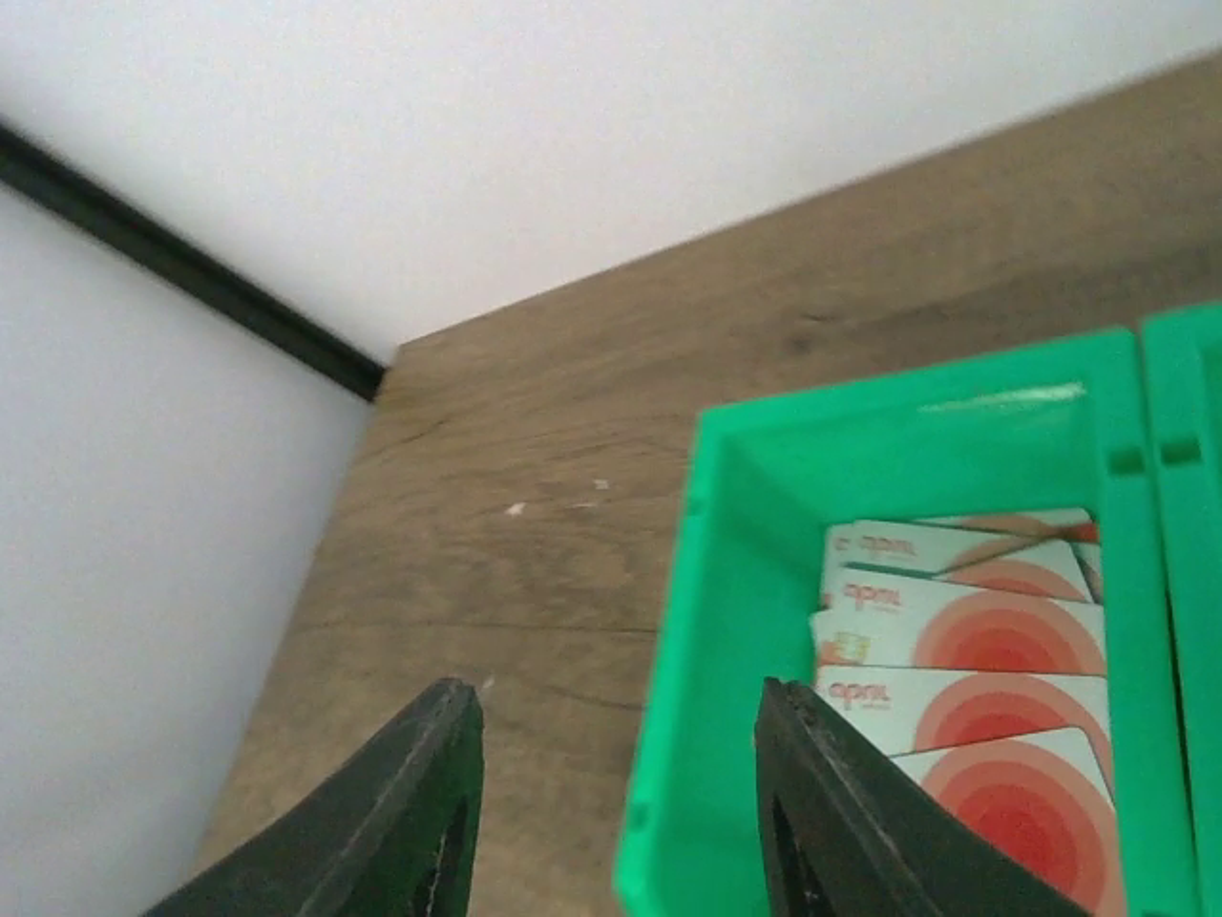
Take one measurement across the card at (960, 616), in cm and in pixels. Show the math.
Real size ≈ 2.5 cm
Endpoints: (958, 667), (962, 587)
Size in pixels = √((962 − 958)² + (667 − 587)²) = 80 px
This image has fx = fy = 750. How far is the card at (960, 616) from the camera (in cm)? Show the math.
Depth = focal length × real size / size in pixels = 750 × 2.5 / 80 = 23.4 cm
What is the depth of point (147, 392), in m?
0.543
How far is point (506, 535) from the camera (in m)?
0.417
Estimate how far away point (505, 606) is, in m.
0.391
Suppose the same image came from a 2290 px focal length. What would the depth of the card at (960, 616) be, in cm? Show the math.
Depth = focal length × real size / size in pixels = 2290 × 2.5 / 80 = 71.6 cm
